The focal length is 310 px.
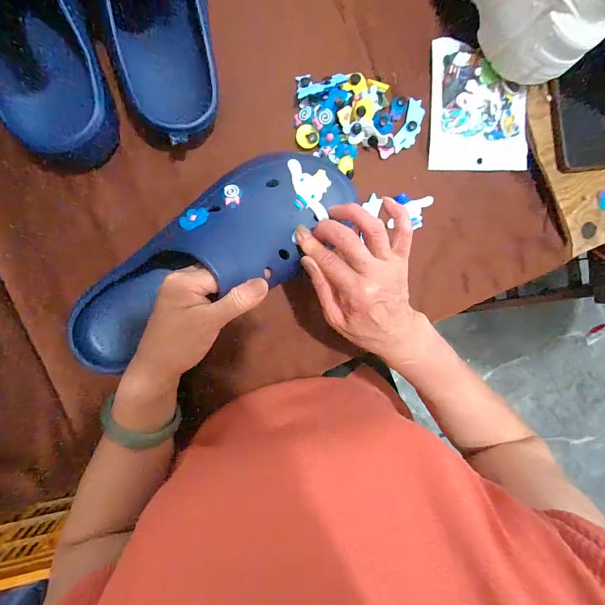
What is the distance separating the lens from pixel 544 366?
116.6 cm

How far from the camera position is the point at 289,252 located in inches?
11.15

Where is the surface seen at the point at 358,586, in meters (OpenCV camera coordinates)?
(0.029, 0.149, 0.165)

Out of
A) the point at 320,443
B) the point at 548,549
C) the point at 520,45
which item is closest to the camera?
the point at 548,549

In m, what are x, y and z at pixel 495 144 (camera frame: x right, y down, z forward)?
(0.223, -0.182, 0.363)

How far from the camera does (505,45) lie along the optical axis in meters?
0.33

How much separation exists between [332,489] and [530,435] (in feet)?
0.78

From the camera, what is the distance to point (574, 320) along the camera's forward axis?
3.749ft

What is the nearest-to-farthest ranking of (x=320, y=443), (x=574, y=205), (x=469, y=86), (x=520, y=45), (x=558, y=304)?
(x=320, y=443) < (x=520, y=45) < (x=469, y=86) < (x=574, y=205) < (x=558, y=304)

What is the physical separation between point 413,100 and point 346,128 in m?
0.09

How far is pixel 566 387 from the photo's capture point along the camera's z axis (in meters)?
1.19

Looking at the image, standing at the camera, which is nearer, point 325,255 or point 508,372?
point 325,255

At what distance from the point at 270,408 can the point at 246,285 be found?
0.13m

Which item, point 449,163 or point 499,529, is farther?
point 449,163

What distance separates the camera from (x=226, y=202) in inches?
10.80

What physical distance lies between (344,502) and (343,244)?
180 mm

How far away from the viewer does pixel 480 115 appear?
35.6 cm

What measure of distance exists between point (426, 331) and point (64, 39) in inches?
17.00

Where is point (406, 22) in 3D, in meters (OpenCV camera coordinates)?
(0.117, -0.316, 0.355)

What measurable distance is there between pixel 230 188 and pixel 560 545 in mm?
334

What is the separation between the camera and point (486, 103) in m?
0.35

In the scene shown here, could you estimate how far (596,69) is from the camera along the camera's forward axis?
0.39 m

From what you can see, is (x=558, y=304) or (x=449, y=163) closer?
(x=449, y=163)
